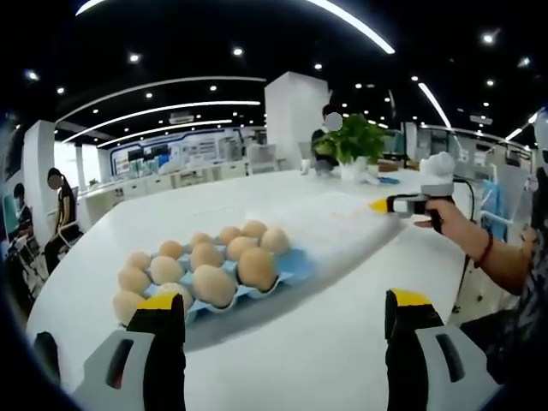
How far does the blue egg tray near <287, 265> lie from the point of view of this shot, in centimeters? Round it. 21
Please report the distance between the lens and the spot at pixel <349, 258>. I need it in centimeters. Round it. 25
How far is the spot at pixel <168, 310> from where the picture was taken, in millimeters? 73
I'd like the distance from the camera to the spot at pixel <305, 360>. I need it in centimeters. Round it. 11
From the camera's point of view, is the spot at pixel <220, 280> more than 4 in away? yes
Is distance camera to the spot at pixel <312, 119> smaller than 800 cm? yes
